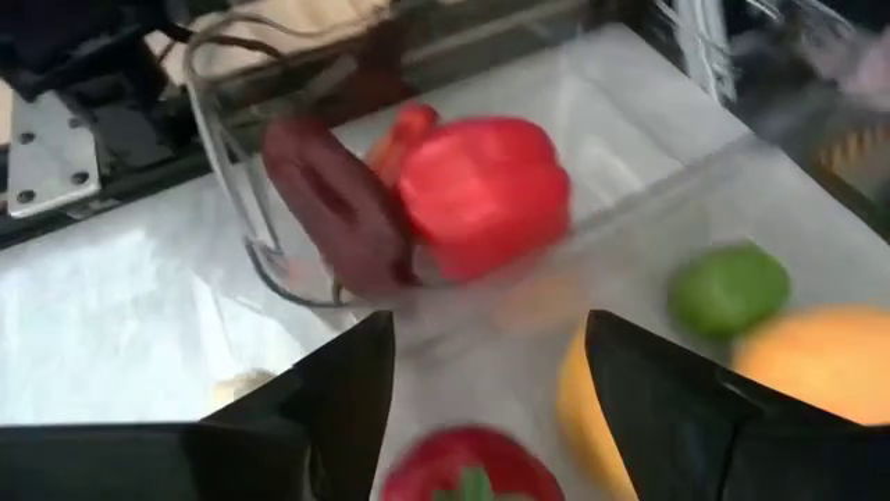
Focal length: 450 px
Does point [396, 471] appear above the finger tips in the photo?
no

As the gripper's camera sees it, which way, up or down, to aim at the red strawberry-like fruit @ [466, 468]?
down

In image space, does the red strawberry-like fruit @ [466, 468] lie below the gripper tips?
yes

